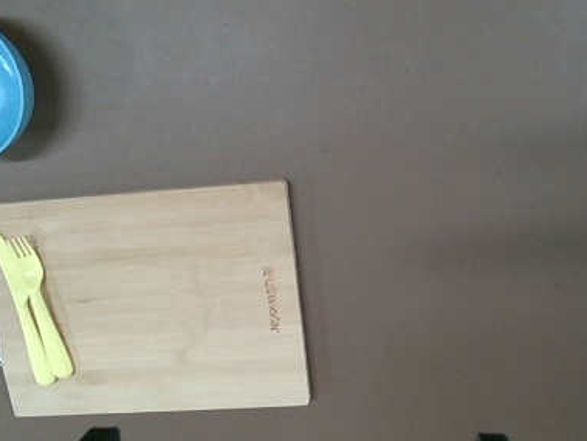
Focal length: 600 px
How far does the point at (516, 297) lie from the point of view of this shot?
58.7 centimeters

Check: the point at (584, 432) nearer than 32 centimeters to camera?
No

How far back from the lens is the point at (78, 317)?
63.8 centimeters

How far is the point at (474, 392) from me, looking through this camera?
61.5 centimeters

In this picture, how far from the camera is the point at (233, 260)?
60.3 centimeters

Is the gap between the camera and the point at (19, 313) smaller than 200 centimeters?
Yes

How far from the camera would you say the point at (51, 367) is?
64.6 centimeters

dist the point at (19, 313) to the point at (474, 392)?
48.2 centimeters

